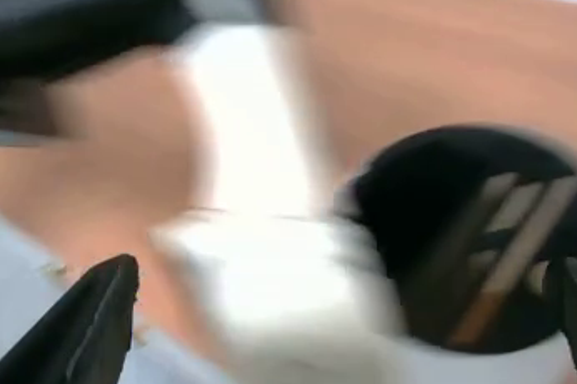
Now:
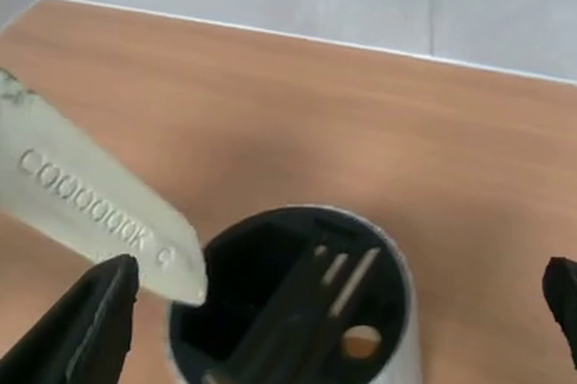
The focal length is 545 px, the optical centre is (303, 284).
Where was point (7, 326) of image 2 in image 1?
[97, 244]
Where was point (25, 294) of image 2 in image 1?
[116, 214]
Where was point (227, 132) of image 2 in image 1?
[331, 63]
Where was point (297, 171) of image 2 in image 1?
[408, 107]
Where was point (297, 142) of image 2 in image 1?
[409, 78]
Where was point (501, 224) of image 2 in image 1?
out of view
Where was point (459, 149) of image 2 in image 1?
out of view
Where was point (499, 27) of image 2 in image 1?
out of view
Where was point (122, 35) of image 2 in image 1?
out of view
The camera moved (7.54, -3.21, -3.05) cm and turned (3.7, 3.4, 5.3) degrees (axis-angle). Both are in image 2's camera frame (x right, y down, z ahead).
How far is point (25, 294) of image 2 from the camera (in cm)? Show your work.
In image 1: (116, 214)
Lens distortion: small
Corrected for the turn = (116, 214) rotated by (-3.7, -3.4, -5.3) degrees = (76, 268)
Parallax in x = 76 - 25 = 51 px
Pixels from centre = 76 - 303 = -227 px
Depth = (focal length * move right - pixels from centre * move ahead) / parallax = (545 * 7.54 - (-227) * (-3.05)) / 51 = (4109.3 - 692.35) / 51 = 3416.95 / 51 = 67.0 cm
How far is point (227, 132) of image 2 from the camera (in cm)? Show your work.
In image 1: (331, 63)
Lens distortion: small
Corrected for the turn = (331, 63) rotated by (-3.7, -3.4, -5.3) degrees = (280, 103)
Parallax in x = 280 - 227 = 53 px
Pixels from centre = 280 - 303 = -23 px
Depth = (focal length * move right - pixels from centre * move ahead) / parallax = (545 * 7.54 - (-23) * (-3.05)) / 53 = (4109.3 - 70.15) / 53 = 4039.15 / 53 = 76.2 cm
